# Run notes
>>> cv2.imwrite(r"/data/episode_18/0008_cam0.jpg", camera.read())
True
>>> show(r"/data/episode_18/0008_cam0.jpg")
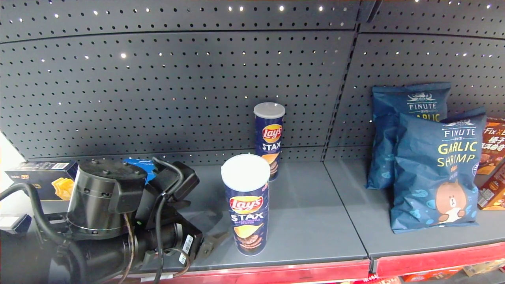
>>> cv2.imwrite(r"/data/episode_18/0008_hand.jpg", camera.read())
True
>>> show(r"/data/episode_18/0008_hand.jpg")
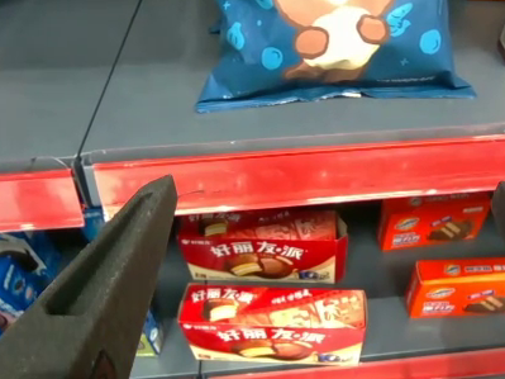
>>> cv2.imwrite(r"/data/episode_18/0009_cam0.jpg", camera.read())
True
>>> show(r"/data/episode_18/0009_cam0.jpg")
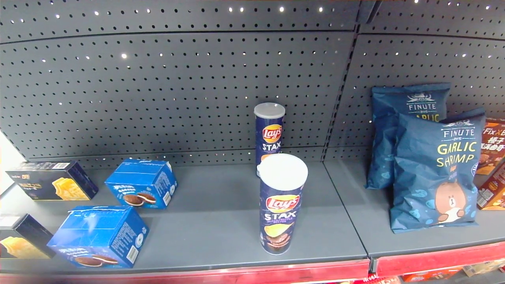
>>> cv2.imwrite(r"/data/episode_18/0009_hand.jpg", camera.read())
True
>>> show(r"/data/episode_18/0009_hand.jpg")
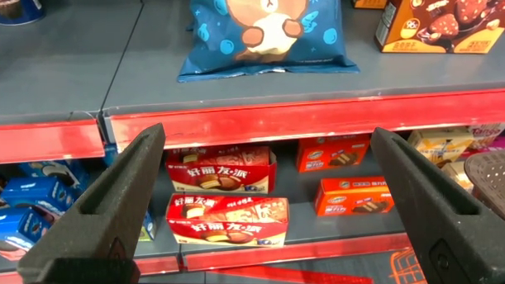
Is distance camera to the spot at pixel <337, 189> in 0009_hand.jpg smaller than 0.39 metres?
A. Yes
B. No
B. No
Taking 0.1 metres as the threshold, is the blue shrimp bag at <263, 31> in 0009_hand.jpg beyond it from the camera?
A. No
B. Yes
B. Yes
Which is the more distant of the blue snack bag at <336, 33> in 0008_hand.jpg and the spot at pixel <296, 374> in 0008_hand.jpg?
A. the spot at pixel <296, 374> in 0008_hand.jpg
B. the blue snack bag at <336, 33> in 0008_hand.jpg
A. the spot at pixel <296, 374> in 0008_hand.jpg
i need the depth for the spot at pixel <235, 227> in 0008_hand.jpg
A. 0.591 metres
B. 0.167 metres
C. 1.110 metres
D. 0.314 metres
A. 0.591 metres
